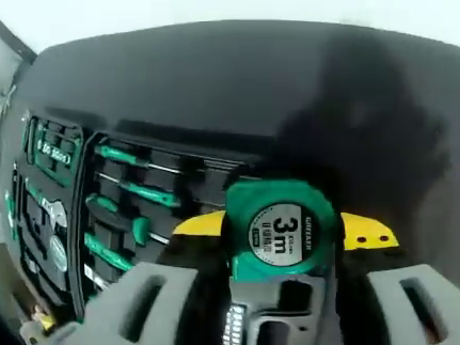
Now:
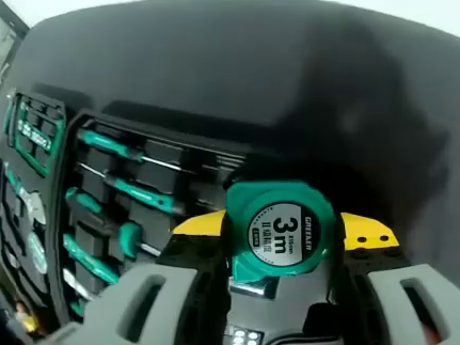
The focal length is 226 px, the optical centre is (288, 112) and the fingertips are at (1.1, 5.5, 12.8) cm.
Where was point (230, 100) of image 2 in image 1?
[237, 116]
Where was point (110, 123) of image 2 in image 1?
[122, 139]
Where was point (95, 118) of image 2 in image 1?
[108, 135]
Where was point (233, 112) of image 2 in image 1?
[241, 127]
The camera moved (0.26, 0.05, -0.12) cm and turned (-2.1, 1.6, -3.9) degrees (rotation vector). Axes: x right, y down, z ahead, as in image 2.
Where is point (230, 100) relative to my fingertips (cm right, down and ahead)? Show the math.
Same point in image 1: (237, 116)
Lens distortion: small
With the camera's turn undone = (237, 116) rotated by (2.1, -1.6, 3.9) degrees = (230, 104)
Shift in y = 104 - 100 = 4 px, too small to triangulate
Depth by eye ≈ 21.1 cm
Right of the camera ≈ -5.6 cm
Down from the camera ≈ -1.1 cm
From the fingertips = (right, down, depth) - fingertips = (-5.6, -1.1, 21.1) - (1.1, 5.5, 12.8) = (-6.7, -6.6, 8.3) cm
Between the fingers? no
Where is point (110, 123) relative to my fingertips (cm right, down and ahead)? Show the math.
Same point in image 1: (122, 139)
Lens distortion: too large to triangulate
Depth by eye ≈ 19.3 cm
Right of the camera ≈ -19.7 cm
Down from the camera ≈ 1.2 cm
From the fingertips = (right, down, depth) - fingertips = (-19.7, 1.2, 19.3) - (1.1, 5.5, 12.8) = (-20.8, -4.3, 6.5) cm
Between the fingers? no
